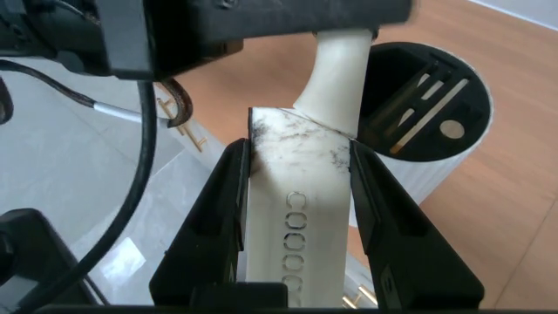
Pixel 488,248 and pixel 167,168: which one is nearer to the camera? pixel 488,248
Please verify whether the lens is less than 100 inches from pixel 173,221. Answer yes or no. yes
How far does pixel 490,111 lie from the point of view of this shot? about 9.9 inches
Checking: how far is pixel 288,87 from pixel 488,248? about 16.4 inches
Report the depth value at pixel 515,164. about 17.1 inches
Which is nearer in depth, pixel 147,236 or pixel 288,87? pixel 288,87
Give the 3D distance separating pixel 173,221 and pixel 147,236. about 6.1 inches
